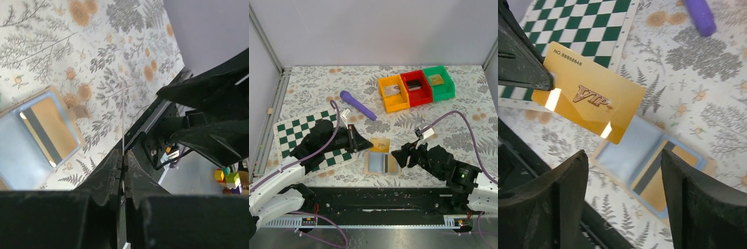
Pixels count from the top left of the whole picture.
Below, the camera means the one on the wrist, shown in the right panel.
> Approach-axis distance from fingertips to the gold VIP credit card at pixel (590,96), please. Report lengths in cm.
It's 5.3 centimeters.
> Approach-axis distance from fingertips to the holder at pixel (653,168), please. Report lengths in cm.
It's 7.3 centimeters.
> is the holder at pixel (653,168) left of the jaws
no
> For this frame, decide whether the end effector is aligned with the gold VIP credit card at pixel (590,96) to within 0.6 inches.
no
